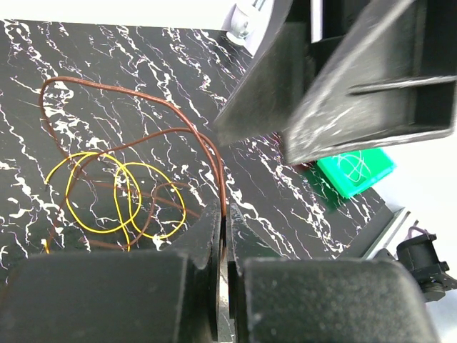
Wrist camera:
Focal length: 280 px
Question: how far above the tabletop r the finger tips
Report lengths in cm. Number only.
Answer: 26.2

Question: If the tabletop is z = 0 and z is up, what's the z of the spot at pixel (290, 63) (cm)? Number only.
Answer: 31.6

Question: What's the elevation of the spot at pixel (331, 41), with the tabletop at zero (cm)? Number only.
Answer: 33.3

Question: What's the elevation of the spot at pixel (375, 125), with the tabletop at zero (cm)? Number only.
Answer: 33.3

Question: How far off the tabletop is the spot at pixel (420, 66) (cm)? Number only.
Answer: 35.6

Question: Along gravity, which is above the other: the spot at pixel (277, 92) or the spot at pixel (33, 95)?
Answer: spot at pixel (277, 92)

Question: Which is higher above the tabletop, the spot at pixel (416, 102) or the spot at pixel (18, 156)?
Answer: spot at pixel (416, 102)

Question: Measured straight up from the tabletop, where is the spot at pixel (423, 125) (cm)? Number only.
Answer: 34.1

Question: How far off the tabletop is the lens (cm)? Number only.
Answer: 38.0

